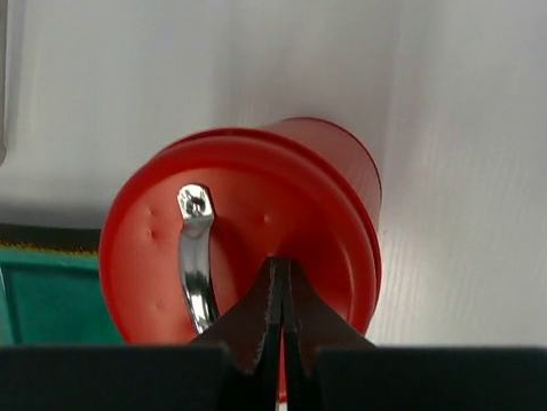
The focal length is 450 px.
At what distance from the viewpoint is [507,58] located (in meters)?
0.260

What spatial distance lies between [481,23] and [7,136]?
352 millimetres

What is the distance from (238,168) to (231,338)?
0.075 metres

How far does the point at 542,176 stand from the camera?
0.886ft

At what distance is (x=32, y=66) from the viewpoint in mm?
339

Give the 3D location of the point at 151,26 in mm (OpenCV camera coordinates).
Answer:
(-83, -122, 309)

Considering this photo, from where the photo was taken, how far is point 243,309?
97 mm

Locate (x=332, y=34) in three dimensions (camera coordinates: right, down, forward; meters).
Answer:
(0.037, -0.107, 0.282)

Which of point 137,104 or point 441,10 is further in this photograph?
point 137,104

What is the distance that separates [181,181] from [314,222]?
47 millimetres

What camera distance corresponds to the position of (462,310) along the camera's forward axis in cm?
30.2

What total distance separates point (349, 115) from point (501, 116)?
0.304 feet

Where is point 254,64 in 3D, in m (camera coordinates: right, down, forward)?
(-0.012, -0.093, 0.298)

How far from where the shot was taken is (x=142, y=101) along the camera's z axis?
32.4 cm

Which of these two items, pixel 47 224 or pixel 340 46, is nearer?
pixel 340 46

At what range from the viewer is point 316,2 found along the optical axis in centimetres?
27.9

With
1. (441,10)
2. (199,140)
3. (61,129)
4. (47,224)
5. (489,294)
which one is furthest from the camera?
(47,224)

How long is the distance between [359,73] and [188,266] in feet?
0.627

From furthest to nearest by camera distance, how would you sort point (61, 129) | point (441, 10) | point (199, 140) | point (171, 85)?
point (61, 129)
point (171, 85)
point (441, 10)
point (199, 140)

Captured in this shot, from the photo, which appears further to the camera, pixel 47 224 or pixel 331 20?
pixel 47 224

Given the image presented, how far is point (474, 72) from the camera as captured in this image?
0.873 feet

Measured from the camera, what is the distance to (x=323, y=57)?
11.27 inches

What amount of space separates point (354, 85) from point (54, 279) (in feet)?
0.925
